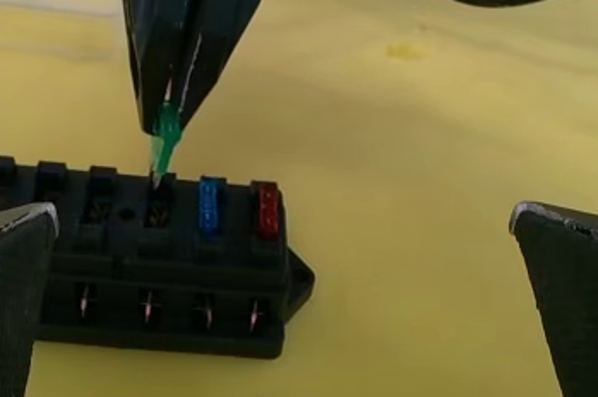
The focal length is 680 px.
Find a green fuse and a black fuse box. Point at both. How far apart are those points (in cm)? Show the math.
Green fuse: pixel (165, 137), depth ≈ 17.7 cm
Black fuse box: pixel (180, 266), depth ≈ 17.8 cm
Gap in the image plane ≈ 3.4 cm
Depth gap = 17.8 − 17.7 = 0.1 cm
Total distance = √(gap in the image plane² + depth gap²) = √(3.4² + 0.1²) = 3.4 cm
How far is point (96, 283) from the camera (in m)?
0.179
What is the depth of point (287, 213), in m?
0.236
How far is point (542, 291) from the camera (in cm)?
9.5
